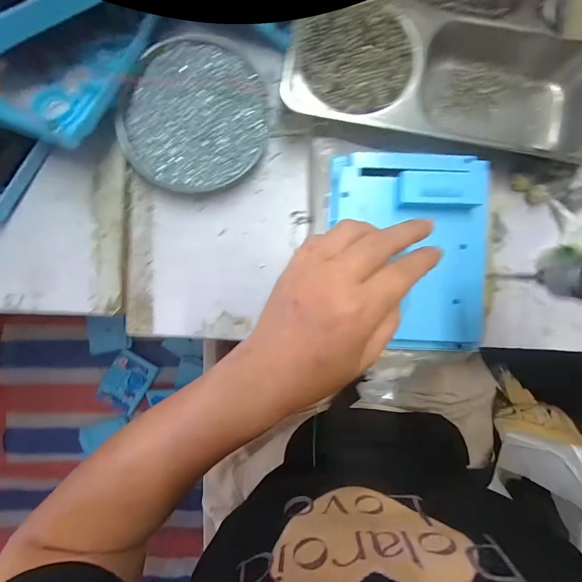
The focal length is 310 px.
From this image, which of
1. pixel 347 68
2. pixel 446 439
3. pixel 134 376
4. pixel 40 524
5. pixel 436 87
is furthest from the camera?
pixel 134 376

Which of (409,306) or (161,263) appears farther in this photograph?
(161,263)

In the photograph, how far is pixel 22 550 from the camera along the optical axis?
20.6cm

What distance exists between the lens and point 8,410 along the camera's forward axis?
984mm

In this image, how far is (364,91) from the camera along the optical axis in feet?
0.87

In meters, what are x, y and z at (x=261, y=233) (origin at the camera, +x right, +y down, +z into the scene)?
(-0.029, -0.057, 0.305)

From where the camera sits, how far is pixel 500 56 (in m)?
0.33

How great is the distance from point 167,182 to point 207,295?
11.2 cm

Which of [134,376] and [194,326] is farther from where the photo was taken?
[134,376]

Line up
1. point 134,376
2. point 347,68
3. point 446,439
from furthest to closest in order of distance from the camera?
1. point 134,376
2. point 446,439
3. point 347,68

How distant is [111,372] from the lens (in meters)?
0.93

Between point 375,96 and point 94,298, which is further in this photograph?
point 94,298

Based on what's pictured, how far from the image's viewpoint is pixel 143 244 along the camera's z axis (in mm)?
305

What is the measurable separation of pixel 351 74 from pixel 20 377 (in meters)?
1.31

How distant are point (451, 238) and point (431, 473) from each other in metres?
0.25

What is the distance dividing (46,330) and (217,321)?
1157mm

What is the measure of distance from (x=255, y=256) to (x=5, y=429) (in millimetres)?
1196

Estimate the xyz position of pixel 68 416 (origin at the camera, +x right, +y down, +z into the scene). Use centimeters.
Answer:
(-85.3, 48.2, 118.0)

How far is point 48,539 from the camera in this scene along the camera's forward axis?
209mm

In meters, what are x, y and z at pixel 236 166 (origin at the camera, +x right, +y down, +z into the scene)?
(-0.052, -0.119, 0.294)

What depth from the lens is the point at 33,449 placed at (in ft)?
3.45

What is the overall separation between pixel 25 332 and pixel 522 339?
1.32 m

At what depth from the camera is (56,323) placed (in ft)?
3.79
